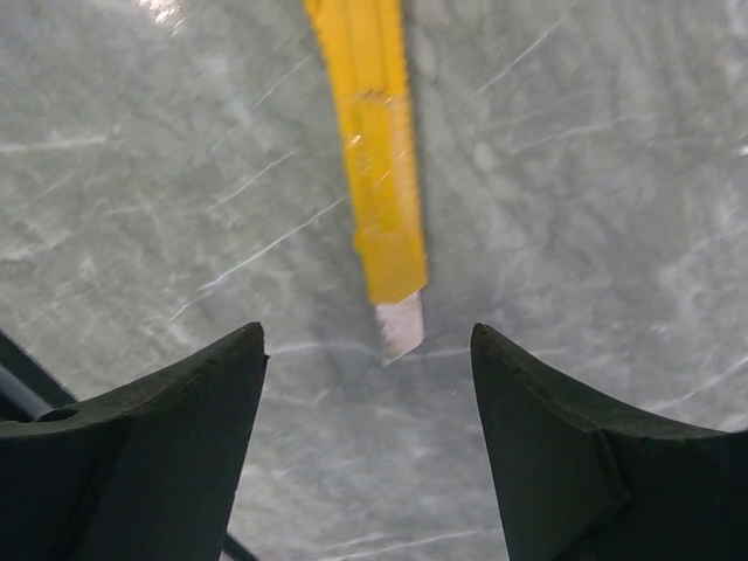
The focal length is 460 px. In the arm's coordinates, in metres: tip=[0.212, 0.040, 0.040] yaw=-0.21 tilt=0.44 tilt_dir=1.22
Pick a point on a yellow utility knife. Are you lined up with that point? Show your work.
Yellow utility knife: pixel (359, 32)
Where the gripper would land: (364, 290)
Error right in the picture ≈ 0.000 m
Error up in the picture ≈ 0.088 m
Picture right, in the arm's axes = (cos(yaw), sin(yaw)) = (cos(-0.21), sin(-0.21)) = (0.978, -0.208)
Picture up, in the arm's axes = (-sin(yaw), cos(yaw)) = (0.208, 0.978)
Move = error right · picture right + error up · picture up = 0.000 · (0.978, -0.208) + 0.088 · (0.208, 0.978) = (0.018, 0.086) m
Target = tip + move = (0.212, 0.040) + (0.018, 0.086) = (0.230, 0.126) m
Length of the move = √(0.018² + 0.086²) = 0.088 m
Lined up (within 0.02 m)? 0.088 ≥ 0.02, so no
